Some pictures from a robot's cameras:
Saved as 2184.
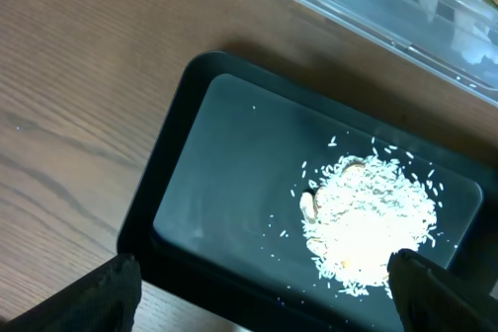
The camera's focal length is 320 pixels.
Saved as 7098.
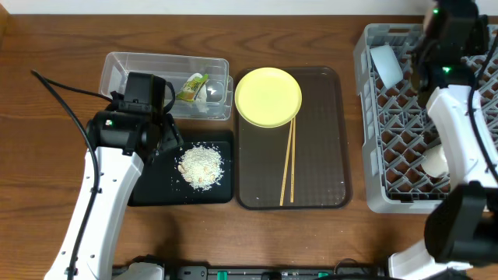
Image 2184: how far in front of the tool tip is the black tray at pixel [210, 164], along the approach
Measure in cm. Approx. 17.6 cm.
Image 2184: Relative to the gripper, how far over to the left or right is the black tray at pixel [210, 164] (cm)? Left: 4.4 cm.
